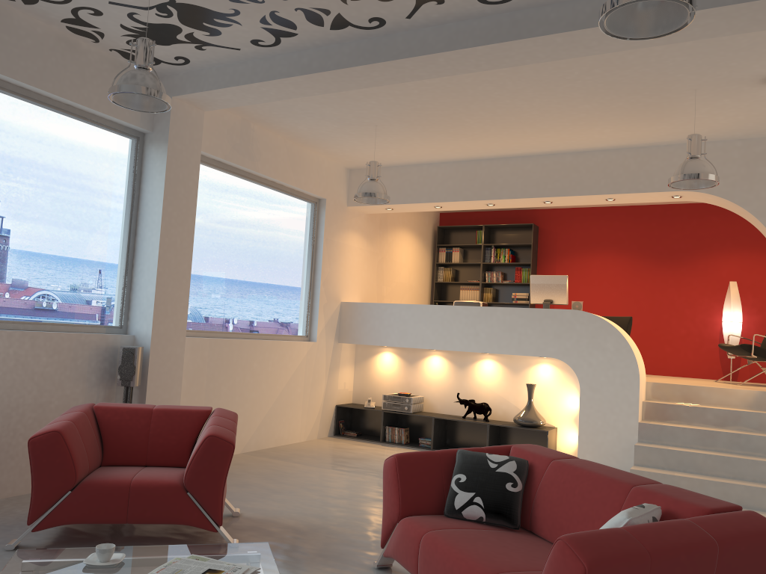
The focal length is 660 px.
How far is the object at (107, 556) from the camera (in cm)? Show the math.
Edge pixels: (85, 559), (124, 557)
Actual size ≈ 16.9 cm
Size in pixels = √((124 − 85)² + (559 − 557)²) = 39 px
Distance = focal length × actual size / size in pixels = 660 × 16.9 / 39 = 286.0 cm
